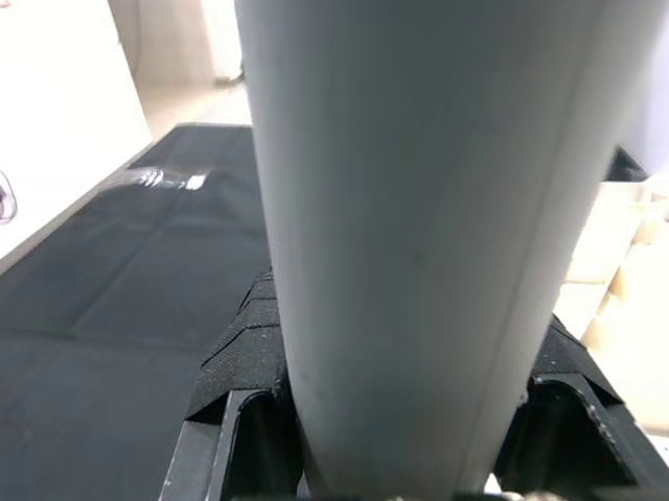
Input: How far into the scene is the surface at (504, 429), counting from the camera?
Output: 6 cm
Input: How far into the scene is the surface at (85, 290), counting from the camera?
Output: 51 cm
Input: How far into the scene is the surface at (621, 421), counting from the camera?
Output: 6 cm
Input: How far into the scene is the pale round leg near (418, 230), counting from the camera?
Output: 5 cm
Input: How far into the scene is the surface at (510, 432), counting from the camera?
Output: 7 cm
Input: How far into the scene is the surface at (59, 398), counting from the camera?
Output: 38 cm
